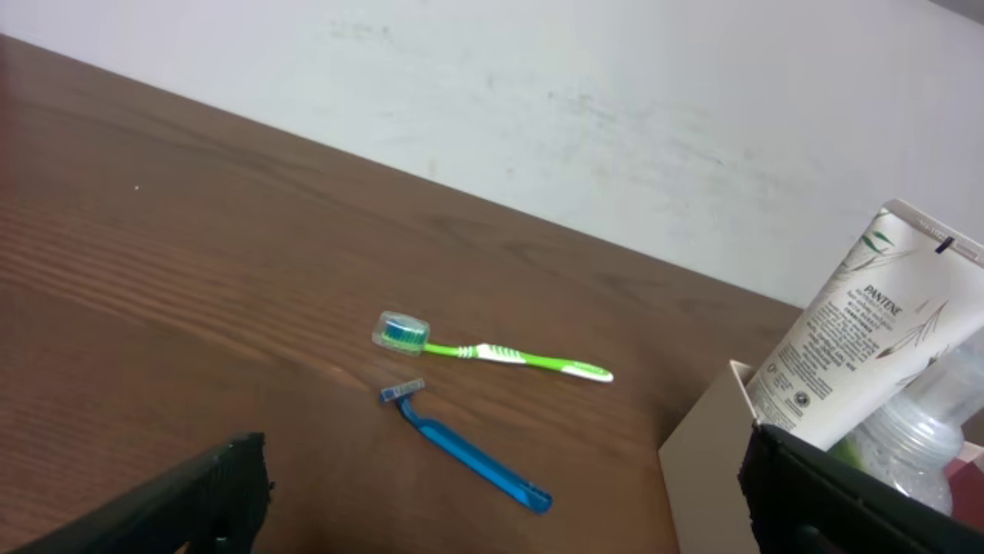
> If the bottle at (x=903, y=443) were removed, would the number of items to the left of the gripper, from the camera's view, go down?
No
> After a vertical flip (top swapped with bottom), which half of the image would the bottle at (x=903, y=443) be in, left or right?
Right
